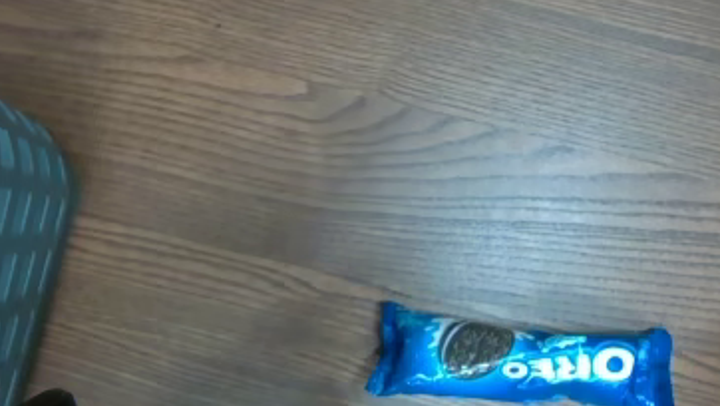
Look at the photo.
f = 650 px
If I drew a straight line from pixel (146, 325) to pixel (693, 134), how long would it be, in centimetres?
39.5 centimetres.
Depth estimate for pixel (16, 381), please. Report lengths in centimetres.
39.7 centimetres.
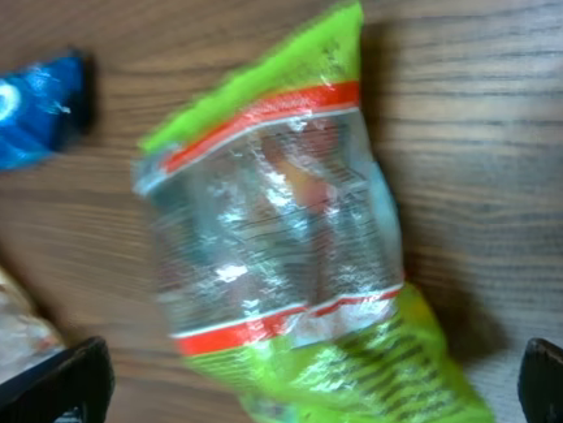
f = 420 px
If I drew a straight line from pixel (343, 331) to pixel (208, 422), how long would it be, in centimetres?
16.7 centimetres.
Depth estimate for pixel (520, 336), please. Report lengths in centimetres.
15.1 centimetres.
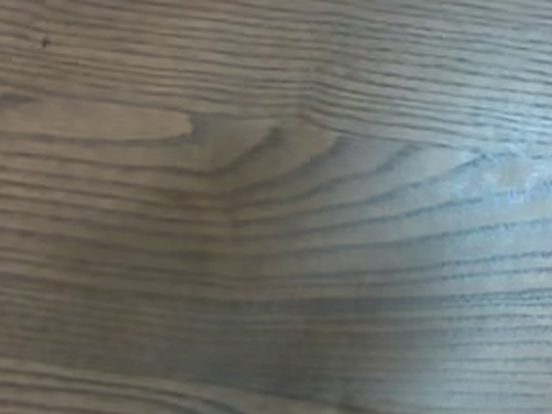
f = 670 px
If I drew a straight line from pixel (131, 110) to pixel (13, 311), how long would it be, in centimetres?
10.8 centimetres.
Depth estimate for pixel (511, 100), please. Report lengths in centimetres.
29.4 centimetres.
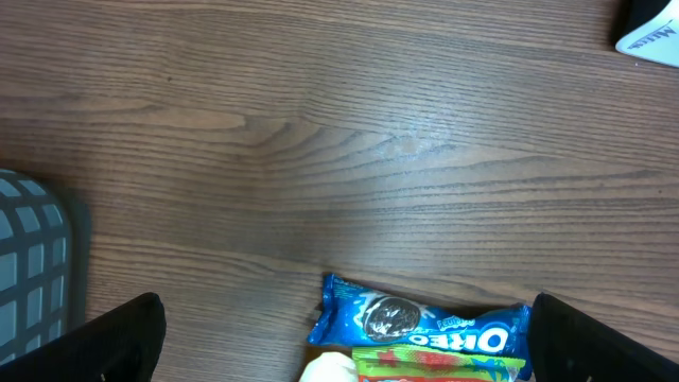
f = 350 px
If I drew a straight line from pixel (457, 275) to pixel (587, 240), how long would it be, in centimetres?
12.3 centimetres.
Depth estimate for pixel (179, 25), please. Report lengths in centimetres.
29.4 centimetres.
